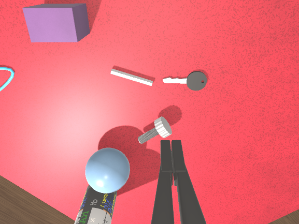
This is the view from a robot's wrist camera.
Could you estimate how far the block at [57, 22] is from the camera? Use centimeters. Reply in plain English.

23.0 cm or so.

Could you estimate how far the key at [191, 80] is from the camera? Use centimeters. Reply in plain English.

Roughly 30.3 cm.

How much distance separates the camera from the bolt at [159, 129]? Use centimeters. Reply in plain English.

Depth: 31.5 cm.

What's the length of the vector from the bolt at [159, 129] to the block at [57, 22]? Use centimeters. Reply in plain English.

Around 17.6 cm.

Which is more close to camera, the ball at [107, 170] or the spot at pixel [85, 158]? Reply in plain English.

The ball at [107, 170] sits closer.

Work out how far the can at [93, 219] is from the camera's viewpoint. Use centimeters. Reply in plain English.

Roughly 33.7 cm from the viewpoint.

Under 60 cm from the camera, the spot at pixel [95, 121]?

Yes

